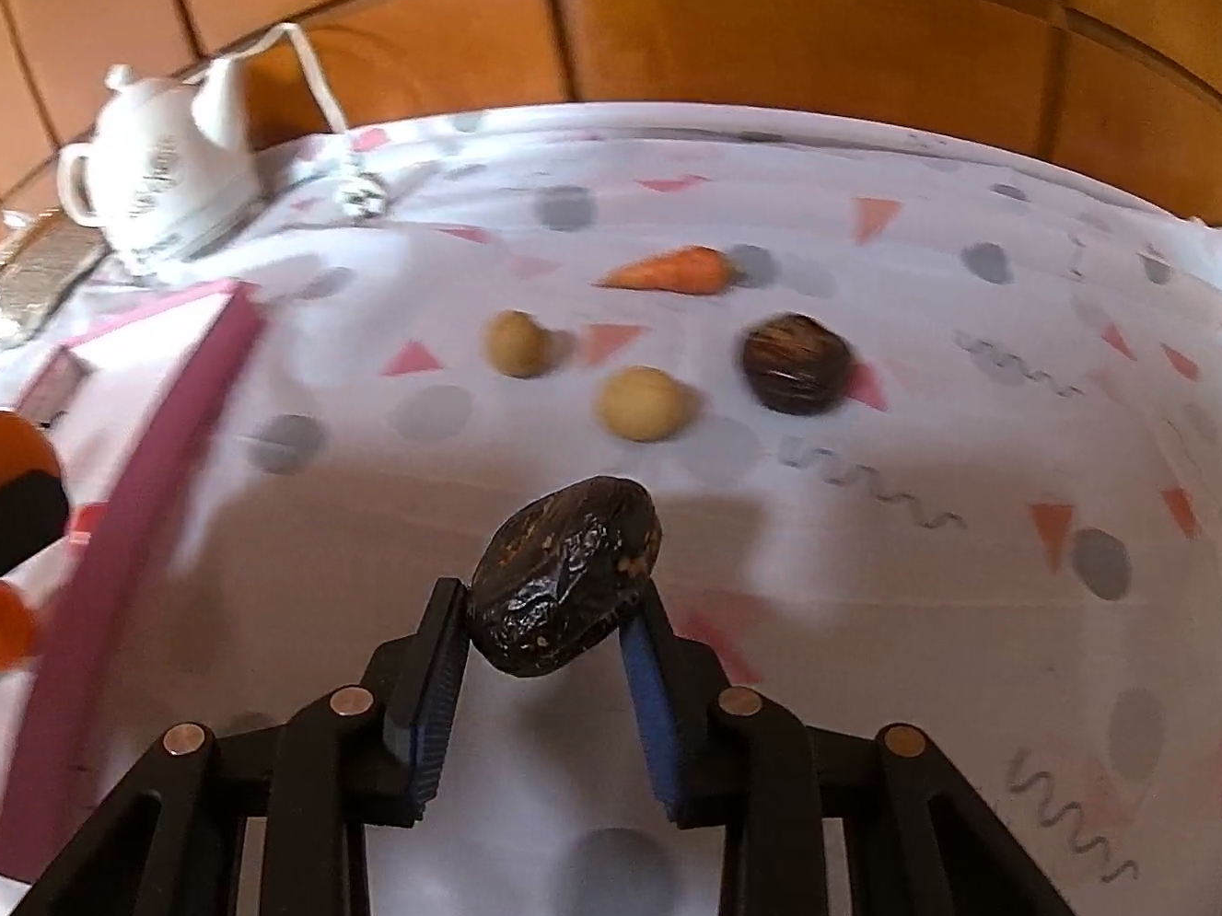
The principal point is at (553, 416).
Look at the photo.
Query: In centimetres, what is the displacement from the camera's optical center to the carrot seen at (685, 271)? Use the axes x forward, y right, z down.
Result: [23.3, 6.3, -7.4]
